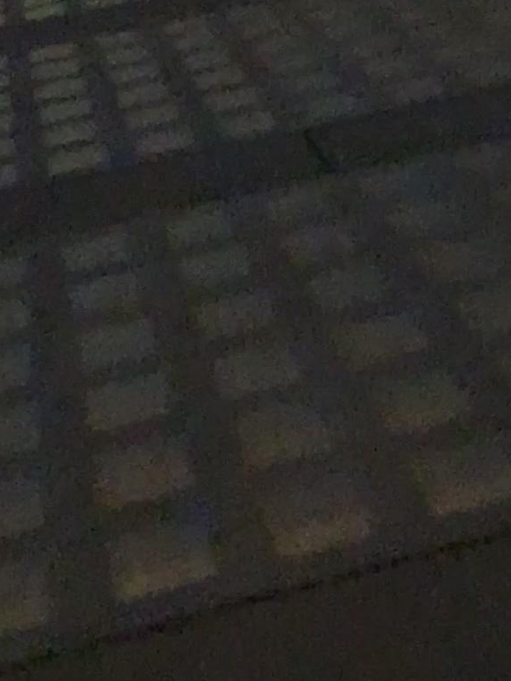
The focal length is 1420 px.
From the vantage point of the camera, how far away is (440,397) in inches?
109

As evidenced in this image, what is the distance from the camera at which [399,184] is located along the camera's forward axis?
3.77 meters

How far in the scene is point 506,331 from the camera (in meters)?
2.97

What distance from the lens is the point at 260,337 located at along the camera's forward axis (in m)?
3.11

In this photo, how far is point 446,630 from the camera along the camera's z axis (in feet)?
7.13

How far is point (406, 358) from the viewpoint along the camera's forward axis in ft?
9.62

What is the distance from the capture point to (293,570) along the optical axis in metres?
2.36

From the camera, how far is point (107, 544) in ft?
8.25
